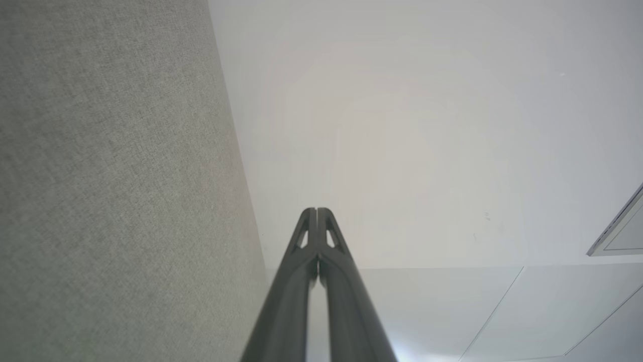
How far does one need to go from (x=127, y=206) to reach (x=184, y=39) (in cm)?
16.8

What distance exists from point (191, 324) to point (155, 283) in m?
0.072

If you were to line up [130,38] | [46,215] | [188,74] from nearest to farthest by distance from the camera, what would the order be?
1. [46,215]
2. [130,38]
3. [188,74]

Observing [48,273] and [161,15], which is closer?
[48,273]

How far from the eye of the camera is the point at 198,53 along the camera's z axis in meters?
0.258

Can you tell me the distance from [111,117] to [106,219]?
0.065 m

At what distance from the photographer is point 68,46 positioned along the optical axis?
0.407 ft

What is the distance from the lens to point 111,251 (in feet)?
0.495

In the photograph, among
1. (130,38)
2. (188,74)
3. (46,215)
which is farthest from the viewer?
(188,74)

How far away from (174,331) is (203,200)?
0.119 m

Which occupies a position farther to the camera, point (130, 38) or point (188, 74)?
point (188, 74)

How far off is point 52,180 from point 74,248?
0.128ft

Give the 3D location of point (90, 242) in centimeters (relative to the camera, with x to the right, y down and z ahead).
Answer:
(-13.4, 4.0, 13.8)

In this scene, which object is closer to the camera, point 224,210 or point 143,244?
point 143,244

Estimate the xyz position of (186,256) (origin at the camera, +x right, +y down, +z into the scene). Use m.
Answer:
(-0.124, 0.077, 0.226)

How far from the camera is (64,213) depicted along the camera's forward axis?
12.4 cm

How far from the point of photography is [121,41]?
0.522 ft

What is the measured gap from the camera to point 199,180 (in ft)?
0.822

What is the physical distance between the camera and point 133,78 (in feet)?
0.558

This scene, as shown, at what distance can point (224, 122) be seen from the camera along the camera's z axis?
0.317 m

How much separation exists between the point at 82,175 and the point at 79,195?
0.46 inches

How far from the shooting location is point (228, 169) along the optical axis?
12.65 inches

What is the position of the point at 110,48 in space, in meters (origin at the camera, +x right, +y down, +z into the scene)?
(-0.134, -0.080, 0.150)
